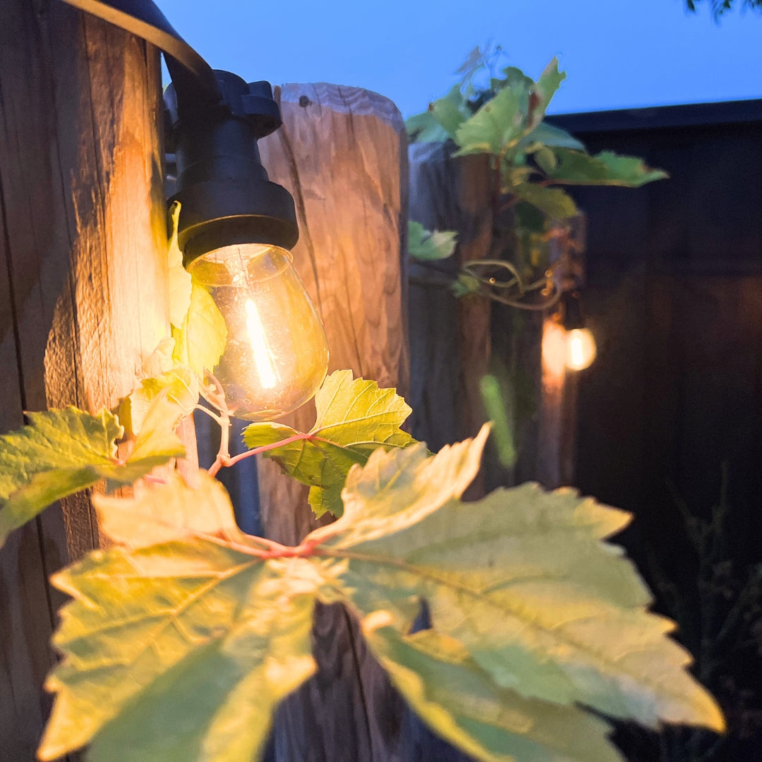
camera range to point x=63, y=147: 8 in.
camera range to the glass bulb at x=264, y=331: 10 in.
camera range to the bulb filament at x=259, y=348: 10 in.
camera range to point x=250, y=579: 5 in.
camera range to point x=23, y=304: 8 in.
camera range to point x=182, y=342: 9 in.
